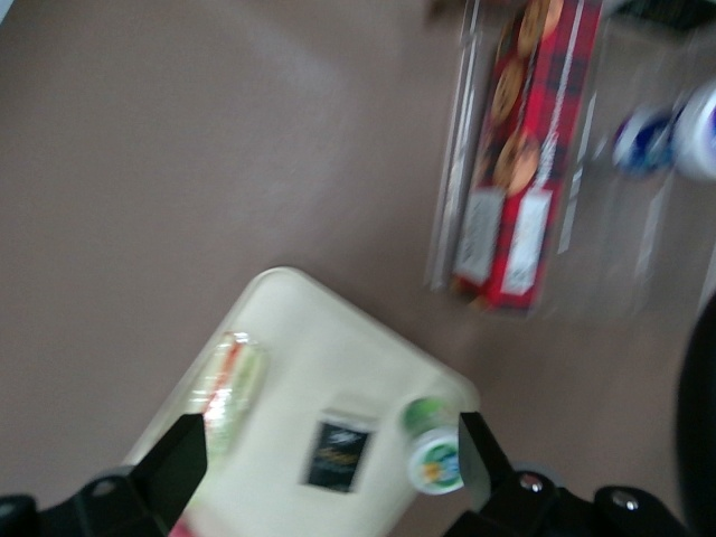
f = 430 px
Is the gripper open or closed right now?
The gripper is open, with a wide gap between its two black fingers.
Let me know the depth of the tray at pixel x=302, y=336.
The tray at pixel x=302, y=336 sits about 43.6 centimetres away.
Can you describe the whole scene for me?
Two black gripper fingers reach in from the bottom edge over a brownish-grey surface. A white tray near them holds a clear-wrapped item, a small dark packet and a small container with a white top. At the upper right, a clear plastic bin holds a red plaid box with cookies pictured on it and a blue and white container.
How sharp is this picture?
Quite blurry and soft overall.
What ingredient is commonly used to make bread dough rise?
Yeast.
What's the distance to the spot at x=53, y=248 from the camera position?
About 40.5 centimetres from the camera.
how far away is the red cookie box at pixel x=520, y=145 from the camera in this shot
About 31.3 centimetres from the camera.
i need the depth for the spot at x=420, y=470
37.6 centimetres from the camera.
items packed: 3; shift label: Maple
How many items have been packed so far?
3 items have been packed so far.
